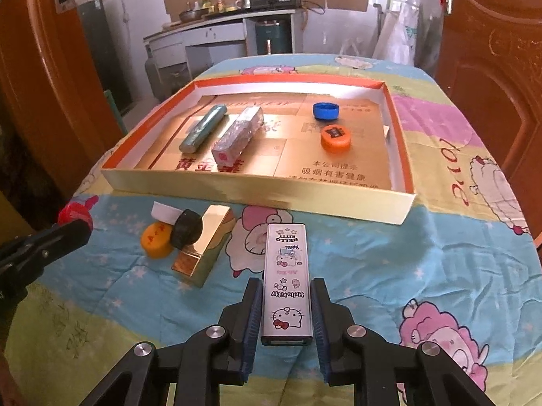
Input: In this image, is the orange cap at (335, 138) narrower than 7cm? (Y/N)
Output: Y
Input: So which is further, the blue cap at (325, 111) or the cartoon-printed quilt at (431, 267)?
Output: The blue cap is the more distant one.
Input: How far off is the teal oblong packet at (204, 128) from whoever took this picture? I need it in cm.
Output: 25.2cm or so.
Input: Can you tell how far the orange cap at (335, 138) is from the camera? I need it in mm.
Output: Its depth is about 219mm.
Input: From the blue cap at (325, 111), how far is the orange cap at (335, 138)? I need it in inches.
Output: Somewhere around 1.9in.
